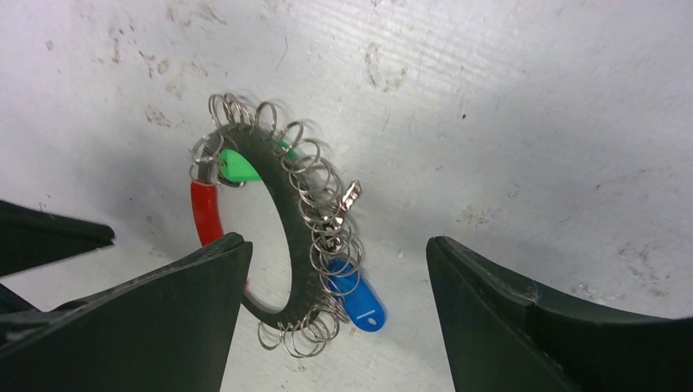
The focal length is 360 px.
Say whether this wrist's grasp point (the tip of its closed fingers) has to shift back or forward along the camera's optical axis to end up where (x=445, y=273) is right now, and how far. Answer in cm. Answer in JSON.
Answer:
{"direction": "back", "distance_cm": 2.7}

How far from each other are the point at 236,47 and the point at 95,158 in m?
0.14

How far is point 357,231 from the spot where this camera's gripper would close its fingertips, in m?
0.06

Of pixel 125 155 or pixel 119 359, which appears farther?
pixel 125 155

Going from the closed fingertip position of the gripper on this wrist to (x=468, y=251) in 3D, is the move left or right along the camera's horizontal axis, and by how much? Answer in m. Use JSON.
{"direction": "right", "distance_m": 0.043}

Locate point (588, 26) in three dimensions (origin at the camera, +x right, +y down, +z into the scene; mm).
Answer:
(104, -72, 148)

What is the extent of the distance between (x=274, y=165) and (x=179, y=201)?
0.284 ft

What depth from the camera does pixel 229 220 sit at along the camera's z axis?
0.23 metres

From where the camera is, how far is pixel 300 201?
0.20 metres

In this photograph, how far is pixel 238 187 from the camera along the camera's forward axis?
220 millimetres

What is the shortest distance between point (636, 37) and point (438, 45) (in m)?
0.08

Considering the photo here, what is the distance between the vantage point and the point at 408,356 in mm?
212

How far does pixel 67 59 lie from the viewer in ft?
0.80

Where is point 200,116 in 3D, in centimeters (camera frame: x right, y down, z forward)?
(-8.9, -4.9, 22.0)

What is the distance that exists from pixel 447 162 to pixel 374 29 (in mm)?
76

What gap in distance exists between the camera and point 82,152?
260 millimetres

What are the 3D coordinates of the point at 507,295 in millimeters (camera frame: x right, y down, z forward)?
(37, 22, 79)

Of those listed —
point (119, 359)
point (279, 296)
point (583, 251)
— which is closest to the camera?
point (119, 359)

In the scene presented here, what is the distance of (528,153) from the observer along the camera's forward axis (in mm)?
166

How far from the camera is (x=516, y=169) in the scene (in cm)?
17.0

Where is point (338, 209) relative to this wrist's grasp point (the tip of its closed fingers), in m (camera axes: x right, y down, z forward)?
(0.000, -0.010, 0.055)

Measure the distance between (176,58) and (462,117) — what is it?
6.77 inches

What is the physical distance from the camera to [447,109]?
17.3cm

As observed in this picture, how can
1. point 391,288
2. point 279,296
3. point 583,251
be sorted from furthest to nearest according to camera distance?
1. point 279,296
2. point 391,288
3. point 583,251

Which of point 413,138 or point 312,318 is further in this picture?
point 312,318

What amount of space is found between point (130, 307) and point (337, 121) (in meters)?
0.14

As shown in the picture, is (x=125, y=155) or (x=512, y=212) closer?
(x=512, y=212)
